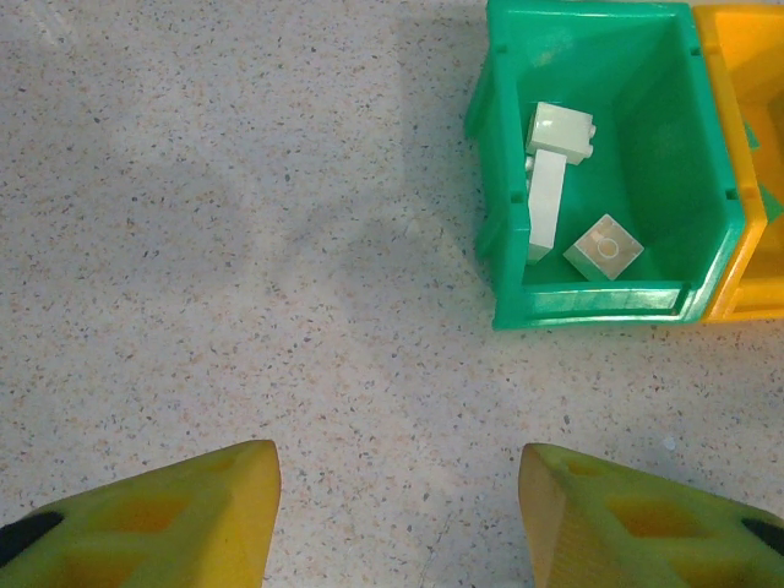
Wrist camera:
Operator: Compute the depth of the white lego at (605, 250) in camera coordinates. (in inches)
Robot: 11.4 in
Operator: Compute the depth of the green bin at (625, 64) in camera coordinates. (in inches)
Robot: 12.2 in
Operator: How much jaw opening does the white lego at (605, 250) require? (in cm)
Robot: 3.7 cm
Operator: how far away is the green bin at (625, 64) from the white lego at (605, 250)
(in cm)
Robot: 12.8 cm
